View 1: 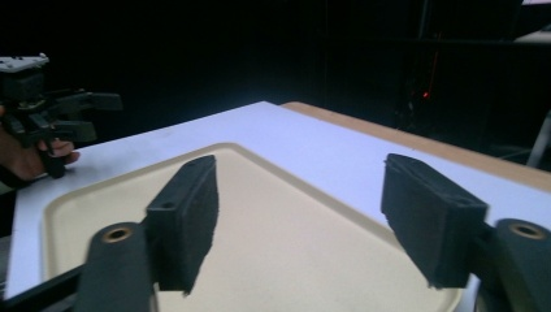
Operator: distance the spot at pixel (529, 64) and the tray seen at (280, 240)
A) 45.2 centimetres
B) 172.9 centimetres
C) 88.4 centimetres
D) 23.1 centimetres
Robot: B) 172.9 centimetres
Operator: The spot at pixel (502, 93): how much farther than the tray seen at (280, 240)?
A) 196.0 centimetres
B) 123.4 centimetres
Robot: B) 123.4 centimetres
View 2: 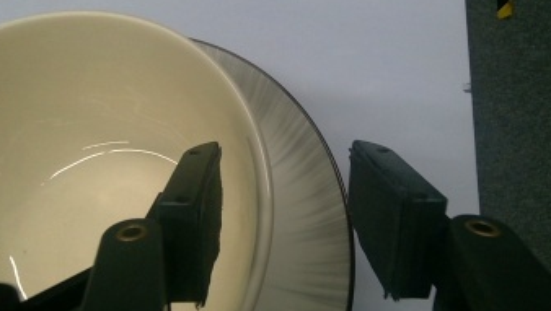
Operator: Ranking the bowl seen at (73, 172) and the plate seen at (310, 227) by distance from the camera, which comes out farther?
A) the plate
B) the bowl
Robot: B) the bowl
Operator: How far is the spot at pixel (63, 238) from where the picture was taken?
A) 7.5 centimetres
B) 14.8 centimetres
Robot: B) 14.8 centimetres
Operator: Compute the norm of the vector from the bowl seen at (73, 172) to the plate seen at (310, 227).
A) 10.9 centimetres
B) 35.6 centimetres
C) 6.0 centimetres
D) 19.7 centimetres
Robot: A) 10.9 centimetres
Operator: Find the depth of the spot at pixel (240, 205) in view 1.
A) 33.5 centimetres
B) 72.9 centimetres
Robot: A) 33.5 centimetres
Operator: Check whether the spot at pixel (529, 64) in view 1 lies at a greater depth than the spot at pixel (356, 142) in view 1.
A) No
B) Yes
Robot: B) Yes
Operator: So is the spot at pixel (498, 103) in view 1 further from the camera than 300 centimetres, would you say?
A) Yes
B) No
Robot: B) No
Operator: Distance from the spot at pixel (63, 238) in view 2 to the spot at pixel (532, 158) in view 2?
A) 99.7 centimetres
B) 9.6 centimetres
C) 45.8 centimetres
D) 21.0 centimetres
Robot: A) 99.7 centimetres
